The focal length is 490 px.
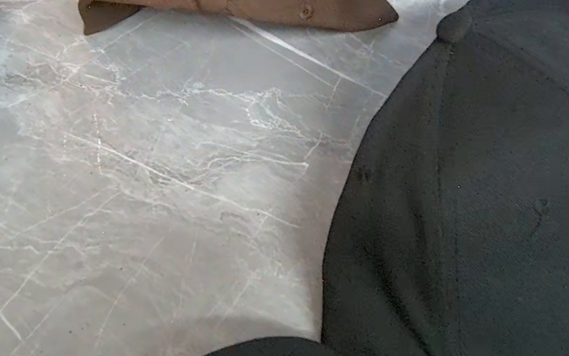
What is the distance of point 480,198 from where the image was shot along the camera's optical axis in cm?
19.0

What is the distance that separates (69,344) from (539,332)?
21.8 cm

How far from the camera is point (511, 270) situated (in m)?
0.199

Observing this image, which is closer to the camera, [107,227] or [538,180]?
[538,180]

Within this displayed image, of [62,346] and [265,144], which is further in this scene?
[265,144]

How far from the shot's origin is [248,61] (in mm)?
322

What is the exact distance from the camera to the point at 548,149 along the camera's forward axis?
0.611ft

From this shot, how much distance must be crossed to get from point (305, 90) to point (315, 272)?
0.360 ft

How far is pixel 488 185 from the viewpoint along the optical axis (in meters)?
0.189

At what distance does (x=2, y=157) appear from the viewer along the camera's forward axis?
294mm

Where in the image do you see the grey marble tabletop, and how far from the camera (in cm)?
(61, 151), 29.6 cm

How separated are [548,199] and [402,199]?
0.055 metres

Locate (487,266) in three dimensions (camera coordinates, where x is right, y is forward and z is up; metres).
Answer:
(0.081, 0.199, -0.031)

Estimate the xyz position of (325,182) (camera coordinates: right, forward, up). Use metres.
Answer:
(0.024, 0.288, -0.001)

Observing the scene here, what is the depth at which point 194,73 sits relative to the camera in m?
0.319

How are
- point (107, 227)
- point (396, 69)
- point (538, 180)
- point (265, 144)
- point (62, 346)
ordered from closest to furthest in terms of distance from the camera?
point (538, 180)
point (62, 346)
point (107, 227)
point (265, 144)
point (396, 69)

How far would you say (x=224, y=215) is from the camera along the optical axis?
28.0 centimetres

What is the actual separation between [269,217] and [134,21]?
0.168 m
